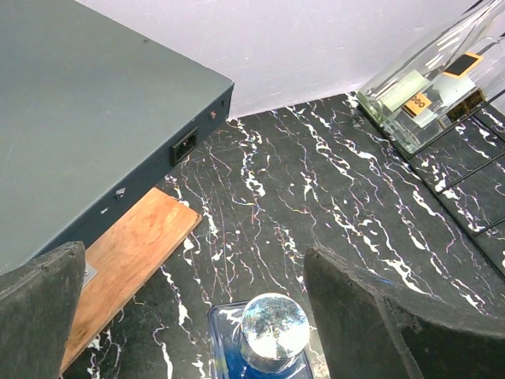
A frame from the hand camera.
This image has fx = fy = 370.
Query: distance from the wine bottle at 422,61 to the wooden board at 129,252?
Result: 0.622 meters
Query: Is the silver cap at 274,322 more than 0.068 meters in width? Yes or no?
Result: no
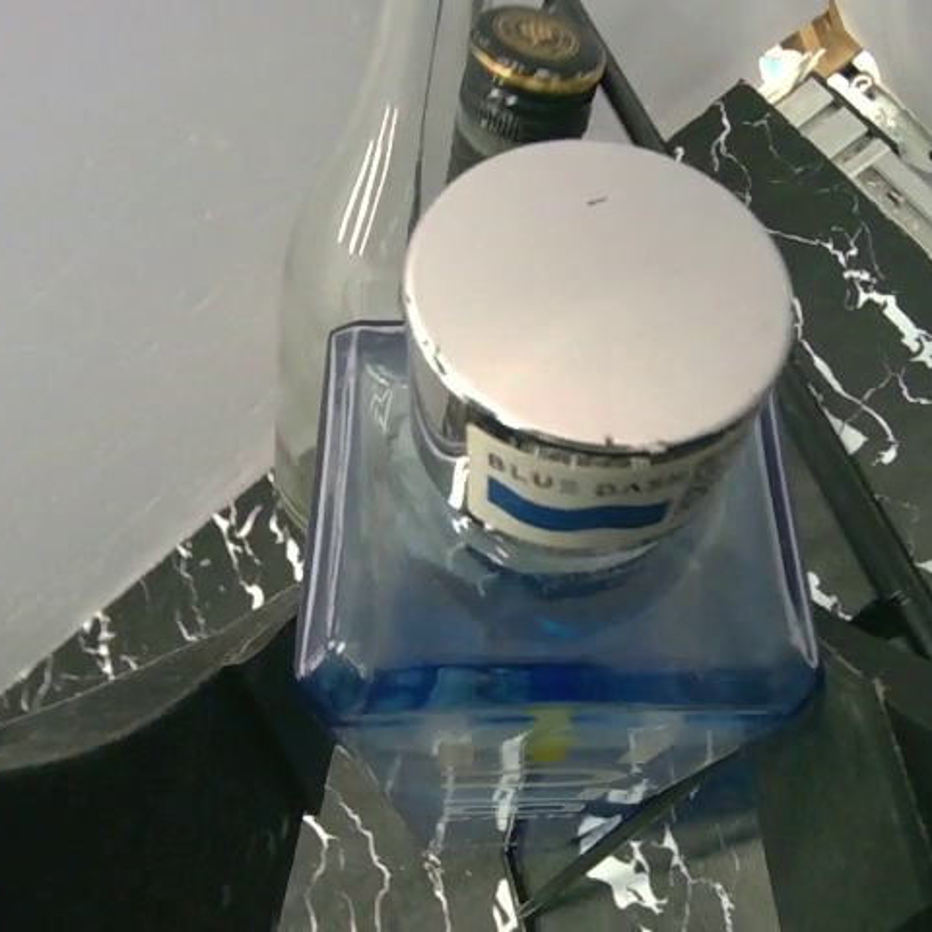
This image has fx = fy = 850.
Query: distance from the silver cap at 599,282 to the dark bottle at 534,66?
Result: 0.112 meters
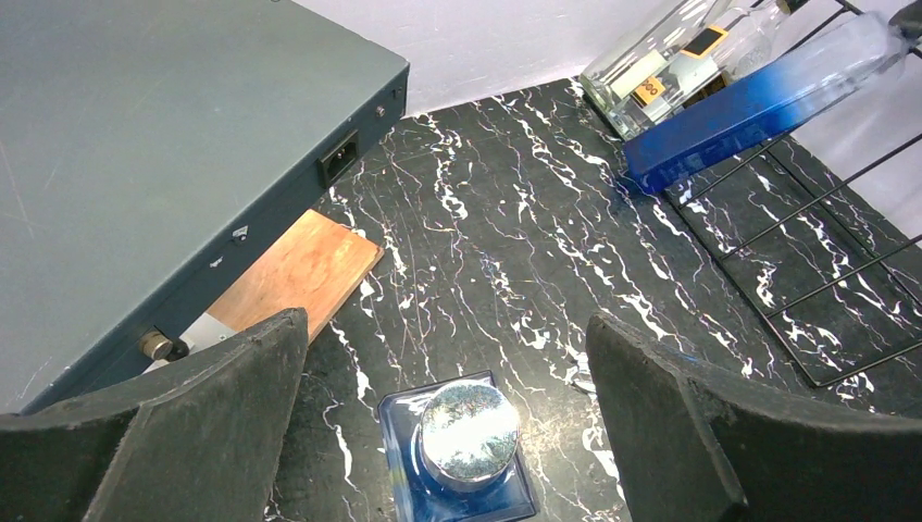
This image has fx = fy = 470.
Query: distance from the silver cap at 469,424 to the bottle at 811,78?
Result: 0.564 meters
